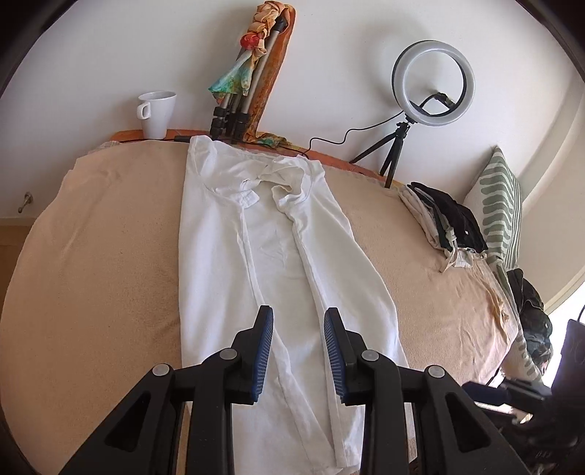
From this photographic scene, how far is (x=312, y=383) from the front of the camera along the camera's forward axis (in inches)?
7.11

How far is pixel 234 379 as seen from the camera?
0.069 m

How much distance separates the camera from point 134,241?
20.8cm

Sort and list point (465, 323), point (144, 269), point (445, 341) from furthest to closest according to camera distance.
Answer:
point (465, 323) → point (445, 341) → point (144, 269)

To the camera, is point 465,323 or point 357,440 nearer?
point 357,440

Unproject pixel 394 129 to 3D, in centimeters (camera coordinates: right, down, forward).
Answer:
(29.0, -35.8, 53.8)

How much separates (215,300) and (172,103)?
405 millimetres

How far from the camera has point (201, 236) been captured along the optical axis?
0.238m

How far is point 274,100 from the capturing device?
427mm

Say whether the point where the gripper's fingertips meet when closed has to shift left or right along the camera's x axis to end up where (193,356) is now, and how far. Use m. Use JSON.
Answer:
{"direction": "left", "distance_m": 0.084}

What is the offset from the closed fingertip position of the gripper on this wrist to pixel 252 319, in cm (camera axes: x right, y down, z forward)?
(-4.0, 2.9, 7.2)

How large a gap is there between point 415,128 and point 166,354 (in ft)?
2.544

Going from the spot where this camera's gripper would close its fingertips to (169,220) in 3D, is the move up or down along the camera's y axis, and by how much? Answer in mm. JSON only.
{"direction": "up", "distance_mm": 75}

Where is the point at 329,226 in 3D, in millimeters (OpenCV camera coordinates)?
(52, -40, 334)

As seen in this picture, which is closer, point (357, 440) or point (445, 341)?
point (357, 440)

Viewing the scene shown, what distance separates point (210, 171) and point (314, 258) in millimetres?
209

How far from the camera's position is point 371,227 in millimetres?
396

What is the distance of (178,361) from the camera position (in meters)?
0.156

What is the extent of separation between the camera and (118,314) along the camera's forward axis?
155 mm

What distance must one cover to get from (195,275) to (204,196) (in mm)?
127

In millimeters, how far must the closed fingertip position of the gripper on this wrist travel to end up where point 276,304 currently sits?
97

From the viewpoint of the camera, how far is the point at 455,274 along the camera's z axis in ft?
1.397

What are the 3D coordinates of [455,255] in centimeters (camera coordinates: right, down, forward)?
(37.2, 0.8, 42.6)

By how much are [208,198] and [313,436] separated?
0.299 meters

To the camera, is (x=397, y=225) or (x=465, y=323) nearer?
(x=465, y=323)

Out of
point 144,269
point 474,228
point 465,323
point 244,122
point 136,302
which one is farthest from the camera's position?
point 474,228

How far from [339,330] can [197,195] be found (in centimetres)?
26.0
